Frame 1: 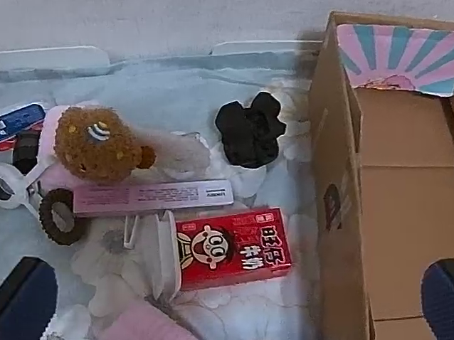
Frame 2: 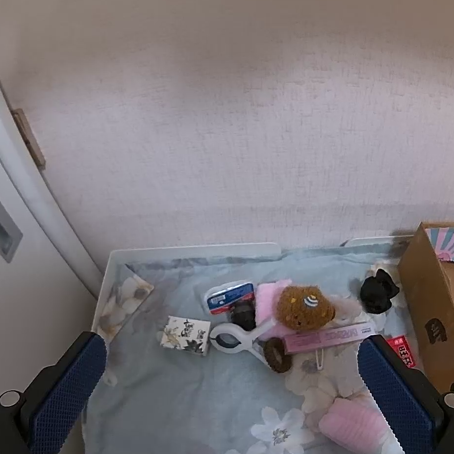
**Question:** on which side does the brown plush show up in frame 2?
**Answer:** Right.

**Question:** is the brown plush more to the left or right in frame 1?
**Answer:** Left.

